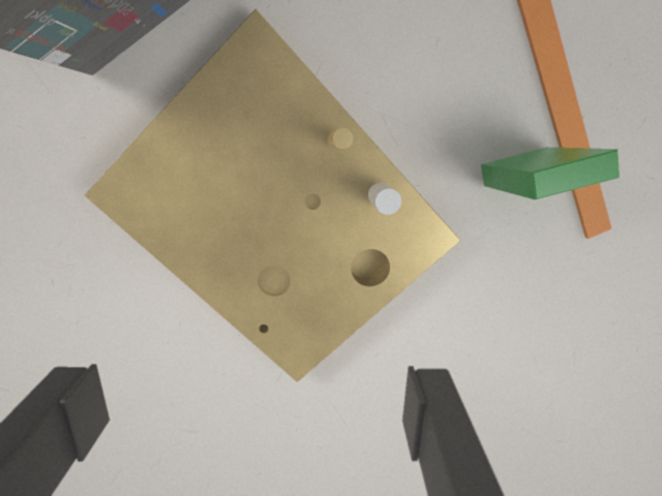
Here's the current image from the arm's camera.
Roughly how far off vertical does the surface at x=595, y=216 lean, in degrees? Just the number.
90
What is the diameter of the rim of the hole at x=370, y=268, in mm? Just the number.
25
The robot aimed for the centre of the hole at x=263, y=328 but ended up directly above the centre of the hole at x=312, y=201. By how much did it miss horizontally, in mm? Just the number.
88
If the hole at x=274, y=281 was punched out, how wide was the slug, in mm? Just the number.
20
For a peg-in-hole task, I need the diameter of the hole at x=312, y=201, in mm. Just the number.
9
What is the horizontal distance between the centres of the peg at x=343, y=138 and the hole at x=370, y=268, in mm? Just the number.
81
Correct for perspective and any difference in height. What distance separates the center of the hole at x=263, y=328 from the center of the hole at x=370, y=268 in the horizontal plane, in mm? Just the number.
79
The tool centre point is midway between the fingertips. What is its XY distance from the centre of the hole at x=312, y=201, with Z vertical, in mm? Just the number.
47
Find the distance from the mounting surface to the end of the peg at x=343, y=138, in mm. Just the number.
65
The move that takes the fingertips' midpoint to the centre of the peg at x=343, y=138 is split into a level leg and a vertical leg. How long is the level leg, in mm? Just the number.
85
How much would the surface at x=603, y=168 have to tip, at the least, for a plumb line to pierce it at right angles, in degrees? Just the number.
0
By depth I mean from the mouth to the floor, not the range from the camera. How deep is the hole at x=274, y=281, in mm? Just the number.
3
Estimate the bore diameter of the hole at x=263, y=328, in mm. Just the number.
6
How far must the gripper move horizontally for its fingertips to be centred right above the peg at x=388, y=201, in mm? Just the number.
75
